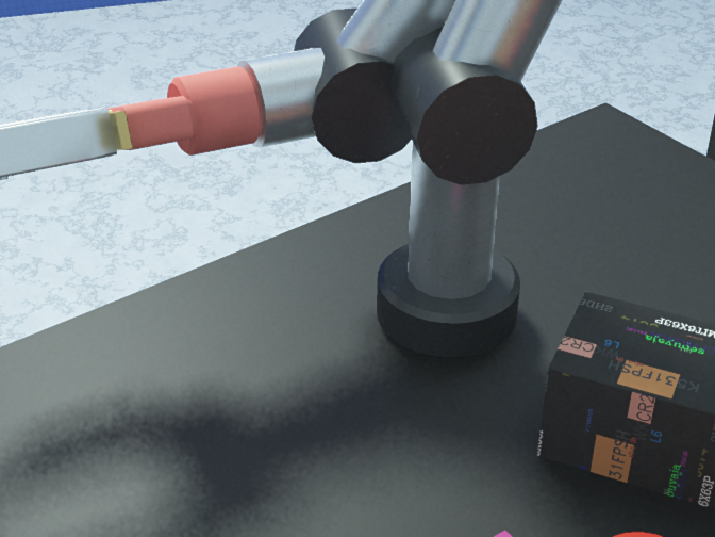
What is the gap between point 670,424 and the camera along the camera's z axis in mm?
654

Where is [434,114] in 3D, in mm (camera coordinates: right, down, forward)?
(42, -83, 672)

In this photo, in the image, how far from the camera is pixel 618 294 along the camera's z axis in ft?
2.72

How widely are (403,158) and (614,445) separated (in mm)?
2011

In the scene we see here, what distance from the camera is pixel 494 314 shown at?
0.76m

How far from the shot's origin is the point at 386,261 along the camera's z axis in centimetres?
79.7

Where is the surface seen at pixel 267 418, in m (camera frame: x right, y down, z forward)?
(-0.053, 0.087, 0.729)

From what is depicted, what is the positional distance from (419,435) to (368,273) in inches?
6.29

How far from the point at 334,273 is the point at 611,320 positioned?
0.710 feet

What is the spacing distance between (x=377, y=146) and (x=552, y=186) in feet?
0.74

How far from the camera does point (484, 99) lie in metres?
0.67

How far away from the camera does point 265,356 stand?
0.77m

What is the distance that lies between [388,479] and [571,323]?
0.440 ft

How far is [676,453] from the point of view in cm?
66.3

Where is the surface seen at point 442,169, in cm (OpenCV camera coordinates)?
(4.7, -5.5, 69.4)

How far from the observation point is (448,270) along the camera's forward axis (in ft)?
2.47

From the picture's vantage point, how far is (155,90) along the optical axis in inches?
114.22
